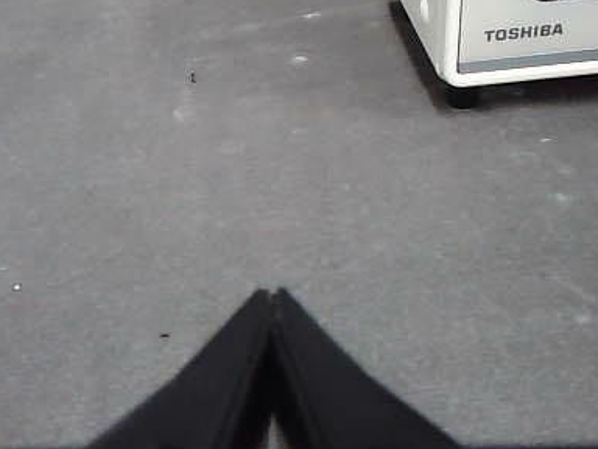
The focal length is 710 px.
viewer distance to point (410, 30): 52cm
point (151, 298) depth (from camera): 31cm
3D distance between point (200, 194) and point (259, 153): 5cm
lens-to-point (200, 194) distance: 37cm
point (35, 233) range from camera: 35cm
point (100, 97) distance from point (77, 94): 2cm
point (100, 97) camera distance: 47cm
